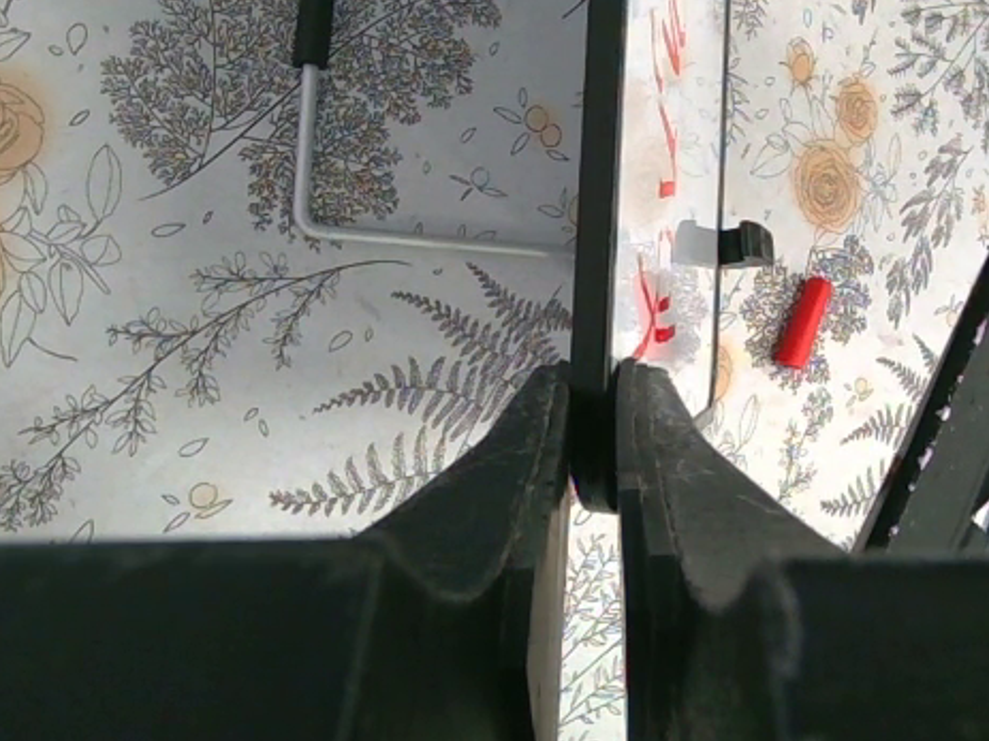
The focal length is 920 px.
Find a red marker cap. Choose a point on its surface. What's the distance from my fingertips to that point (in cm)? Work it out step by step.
Where the fingertips would meet: at (604, 389), depth ≈ 14.9 cm
Red marker cap: at (817, 289), depth ≈ 39.3 cm
Ahead = object depth − fingertip depth = 39.3 − 14.9 = 24.4 cm
Right of the fingertips ≈ 8.7 cm
Down from the fingertips ≈ -1.2 cm
Straight-line distance = √(ahead² + right² + down²) = √(24.4² + 8.7² + (-1.2)²) = 25.9 cm
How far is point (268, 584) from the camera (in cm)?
3.3
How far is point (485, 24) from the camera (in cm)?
32.0
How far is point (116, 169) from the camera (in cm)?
25.5
